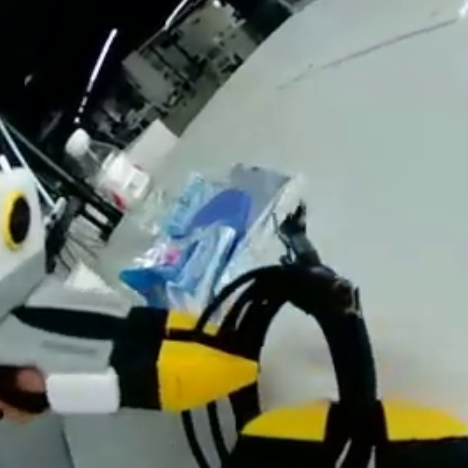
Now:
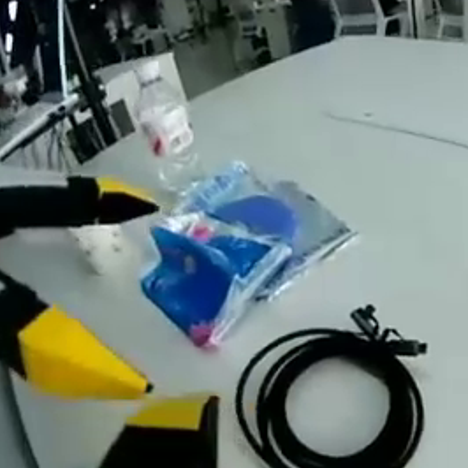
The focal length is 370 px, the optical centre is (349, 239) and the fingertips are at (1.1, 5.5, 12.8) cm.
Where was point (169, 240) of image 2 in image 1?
[139, 277]
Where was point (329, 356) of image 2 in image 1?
[279, 307]
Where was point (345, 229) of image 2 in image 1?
[284, 180]
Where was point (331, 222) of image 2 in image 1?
[276, 181]
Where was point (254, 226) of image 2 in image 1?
[209, 225]
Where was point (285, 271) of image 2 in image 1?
[234, 254]
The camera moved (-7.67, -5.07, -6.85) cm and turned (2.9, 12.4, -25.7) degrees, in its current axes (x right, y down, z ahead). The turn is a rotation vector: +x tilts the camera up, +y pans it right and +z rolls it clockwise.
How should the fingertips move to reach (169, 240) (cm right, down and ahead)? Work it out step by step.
Match in image 1: (139, 277)
Lens distortion: too large to triangulate
Depth by eye ≈ 30.9 cm
Right of the camera ≈ -16.4 cm
Down from the camera ≈ 0.1 cm
From the fingertips = (right, down, depth) - fingertips = (-16.4, 0.1, 30.9) - (1.1, 5.5, 12.8) = (-17.5, -5.4, 18.1) cm
Would the fingertips close on that exact spot? no
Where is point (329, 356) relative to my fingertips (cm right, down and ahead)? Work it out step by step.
Match in image 1: (279, 307)
Lens distortion: small
With the camera's turn undone = (279, 307) rotated by (-2.9, -12.4, 25.7) degrees = (163, 273)
Shift in x = 163 - 329 = -166 px
Pixels from centre = 163 - 349 = -186 px
Depth = (focal length × move right - pixels from centre × move ahead) / shift = (370 × (-7.67) - (-186) × (-6.85)) / (-166) = (-2837.9 - 1274.1) / (-166) = -4112 / (-166) = 24.8 cm
Right of the camera ≈ -1.4 cm
Down from the camera ≈ 8.2 cm
From the fingertips = (right, down, depth) - fingertips = (-1.4, 8.2, 24.8) - (1.1, 5.5, 12.8) = (-2.5, 2.7, 12.0) cm
Would the fingertips close on that exact spot? no
